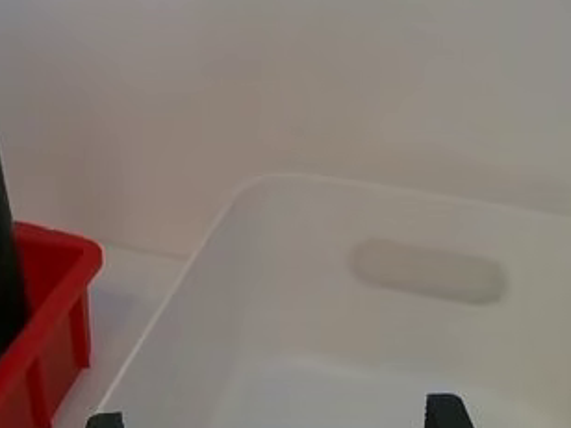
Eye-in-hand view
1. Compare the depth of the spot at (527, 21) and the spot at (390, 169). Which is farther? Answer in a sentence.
The spot at (390, 169) is farther.
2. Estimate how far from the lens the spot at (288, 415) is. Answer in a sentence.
That's 37.5cm.
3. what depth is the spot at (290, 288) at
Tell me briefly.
Depth: 38.8cm.
